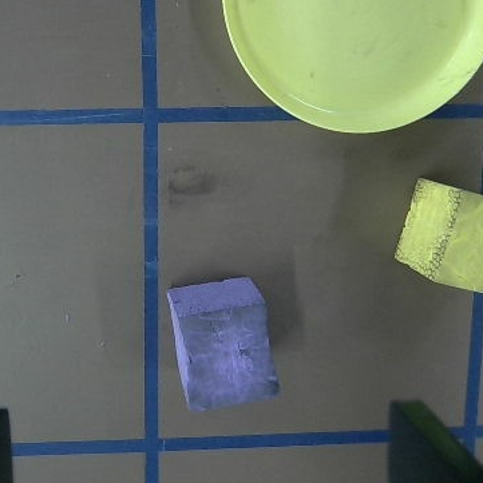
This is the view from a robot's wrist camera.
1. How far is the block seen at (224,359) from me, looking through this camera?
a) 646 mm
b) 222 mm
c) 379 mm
c
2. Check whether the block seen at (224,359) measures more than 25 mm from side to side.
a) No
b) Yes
b
